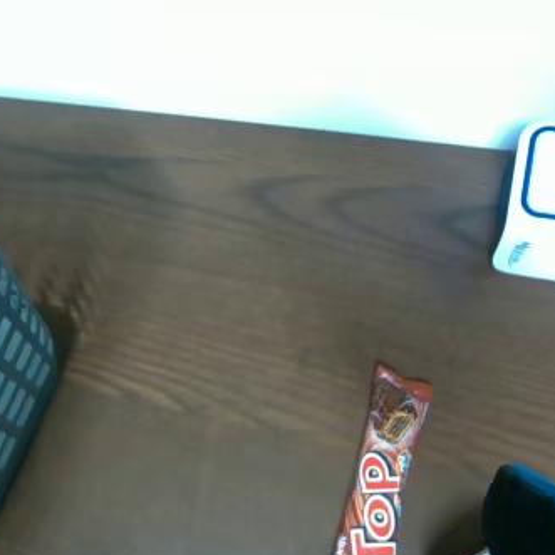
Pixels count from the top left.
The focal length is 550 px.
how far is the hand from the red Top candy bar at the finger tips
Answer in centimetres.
36.9 centimetres
